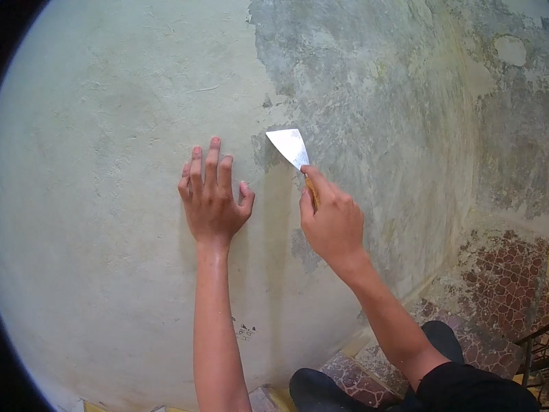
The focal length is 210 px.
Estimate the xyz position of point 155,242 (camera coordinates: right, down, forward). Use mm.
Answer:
(-198, 60, 304)

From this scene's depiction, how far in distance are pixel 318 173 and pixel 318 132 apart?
149 mm

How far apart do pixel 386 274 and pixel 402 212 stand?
0.26m

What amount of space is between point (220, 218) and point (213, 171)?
6.8 centimetres

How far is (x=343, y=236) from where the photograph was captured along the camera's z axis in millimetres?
244

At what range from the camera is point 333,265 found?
10.02 inches

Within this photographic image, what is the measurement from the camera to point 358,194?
49.2 centimetres

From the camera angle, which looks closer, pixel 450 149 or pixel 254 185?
pixel 254 185

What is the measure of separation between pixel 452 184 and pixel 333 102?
105.0cm

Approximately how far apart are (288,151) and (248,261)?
22.0 centimetres

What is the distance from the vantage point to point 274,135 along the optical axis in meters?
0.34

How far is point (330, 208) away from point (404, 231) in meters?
0.61

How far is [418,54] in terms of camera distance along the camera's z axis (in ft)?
1.53

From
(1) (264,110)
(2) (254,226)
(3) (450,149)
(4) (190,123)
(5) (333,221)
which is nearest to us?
(5) (333,221)

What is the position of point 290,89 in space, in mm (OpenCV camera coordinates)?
(23, -207, 334)

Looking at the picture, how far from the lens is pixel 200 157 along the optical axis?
0.29 m

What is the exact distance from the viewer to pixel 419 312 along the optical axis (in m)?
0.99

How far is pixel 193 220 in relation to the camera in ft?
1.00

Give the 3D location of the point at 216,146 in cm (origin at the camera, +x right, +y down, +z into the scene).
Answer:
(-8.9, -8.8, 29.8)

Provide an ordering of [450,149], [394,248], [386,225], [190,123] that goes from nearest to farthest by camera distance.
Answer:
[190,123] < [386,225] < [394,248] < [450,149]

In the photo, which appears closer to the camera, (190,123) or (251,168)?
(190,123)

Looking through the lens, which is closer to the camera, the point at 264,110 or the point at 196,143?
the point at 196,143

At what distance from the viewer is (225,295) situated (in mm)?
278
